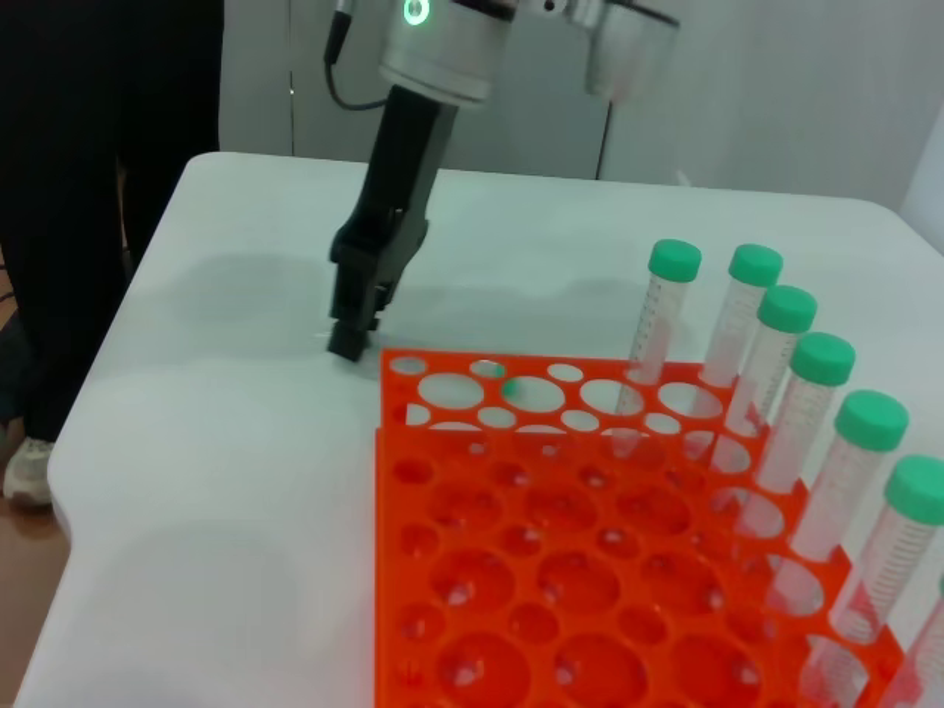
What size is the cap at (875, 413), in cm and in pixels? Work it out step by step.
Actual size ~ 2.0 cm
Opposite edges: (861, 446), (884, 394)
Size in the image = sqrt((884 - 861)**2 + (446 - 394)**2) = 57 px
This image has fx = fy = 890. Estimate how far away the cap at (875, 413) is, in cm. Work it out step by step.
Distance from the camera = focal length * actual size / size in the image = 890 * 2.0 / 57 = 31.2 cm
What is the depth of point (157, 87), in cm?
127.0
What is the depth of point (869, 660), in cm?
29.3
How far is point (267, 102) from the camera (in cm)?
182.6
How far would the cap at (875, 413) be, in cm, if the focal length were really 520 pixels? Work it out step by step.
Distance from the camera = focal length * actual size / size in the image = 520 * 2.0 / 57 = 18.2 cm
